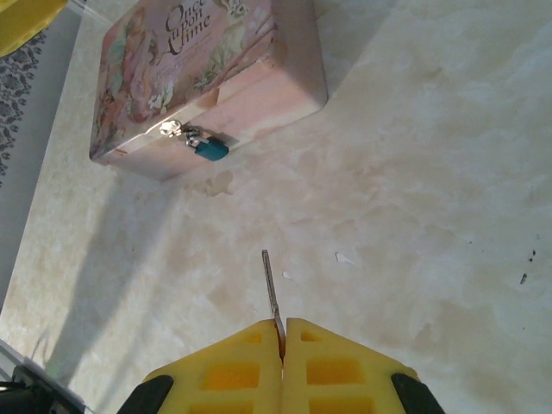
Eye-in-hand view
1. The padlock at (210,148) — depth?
I'd say 32.7 centimetres.
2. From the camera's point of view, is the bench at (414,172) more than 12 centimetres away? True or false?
True
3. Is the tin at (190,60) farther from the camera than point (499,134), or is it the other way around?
It would be the tin at (190,60).
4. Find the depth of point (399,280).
Estimated at 23.2 centimetres.
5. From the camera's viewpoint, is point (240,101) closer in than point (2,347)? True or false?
True
